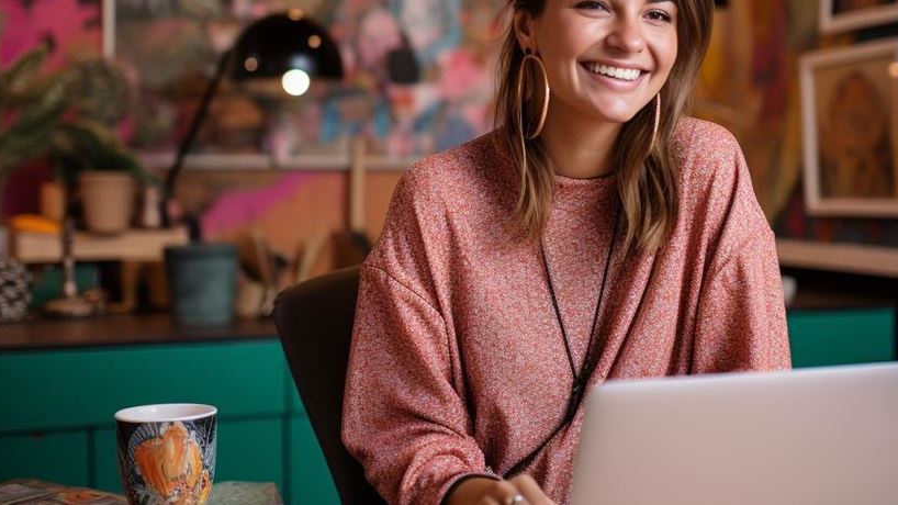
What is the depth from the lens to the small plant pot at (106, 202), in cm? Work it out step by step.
Edge pixels: (106, 171), (106, 234)
Physical size across the view: about 15.0 cm
Size in the image = 234 - 171 = 63 px
Focal length: about 1170 px
Depth = focal length * physical size / size in the image = 1170 * 15.0 / 63 = 278.6 cm
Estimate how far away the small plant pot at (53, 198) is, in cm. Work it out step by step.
Edge pixels: (54, 180), (54, 221)
Physical size across the view: about 9.7 cm
Size in the image = 221 - 180 = 41 px
Depth = focal length * physical size / size in the image = 1170 * 9.7 / 41 = 276.8 cm
